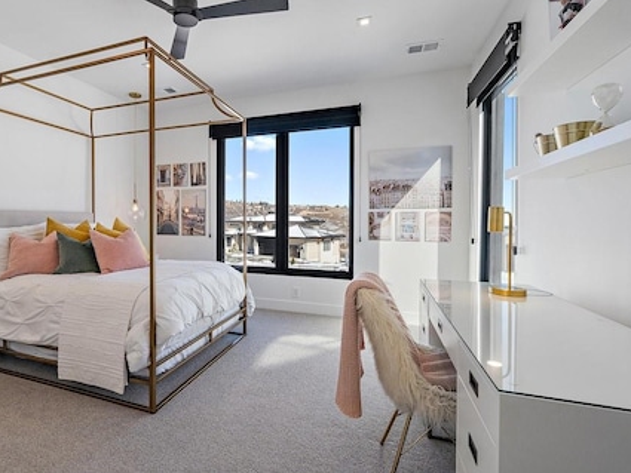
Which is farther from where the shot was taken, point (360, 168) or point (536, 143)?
point (360, 168)

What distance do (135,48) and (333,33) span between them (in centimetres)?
196

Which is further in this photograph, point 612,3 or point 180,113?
point 180,113

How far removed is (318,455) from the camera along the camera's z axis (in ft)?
6.01

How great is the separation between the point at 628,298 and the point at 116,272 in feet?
10.1

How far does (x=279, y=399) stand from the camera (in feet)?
7.68

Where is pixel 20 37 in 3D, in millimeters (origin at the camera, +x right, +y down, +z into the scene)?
(-2678, -1803, 2691)

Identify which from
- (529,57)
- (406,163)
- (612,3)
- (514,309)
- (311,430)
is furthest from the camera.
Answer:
(406,163)

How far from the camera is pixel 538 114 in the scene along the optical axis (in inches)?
90.4

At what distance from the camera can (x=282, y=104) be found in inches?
173

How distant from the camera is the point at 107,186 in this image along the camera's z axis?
422 cm

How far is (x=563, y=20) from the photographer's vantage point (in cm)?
163

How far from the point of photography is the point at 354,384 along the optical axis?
154 cm

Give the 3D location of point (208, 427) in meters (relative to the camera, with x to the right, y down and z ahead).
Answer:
(-0.63, 1.08, 1.96)

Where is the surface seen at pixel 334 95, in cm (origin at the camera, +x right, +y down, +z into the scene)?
(18, -172, 428)

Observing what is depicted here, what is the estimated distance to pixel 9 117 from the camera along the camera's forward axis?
2.90 metres

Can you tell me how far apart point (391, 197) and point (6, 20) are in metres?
4.03

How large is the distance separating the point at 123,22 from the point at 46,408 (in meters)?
2.90

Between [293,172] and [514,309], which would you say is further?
[293,172]

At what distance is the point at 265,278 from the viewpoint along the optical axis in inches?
180

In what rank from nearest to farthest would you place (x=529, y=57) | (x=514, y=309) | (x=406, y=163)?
(x=514, y=309) → (x=529, y=57) → (x=406, y=163)

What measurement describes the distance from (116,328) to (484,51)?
3826 millimetres

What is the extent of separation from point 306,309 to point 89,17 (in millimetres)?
3701
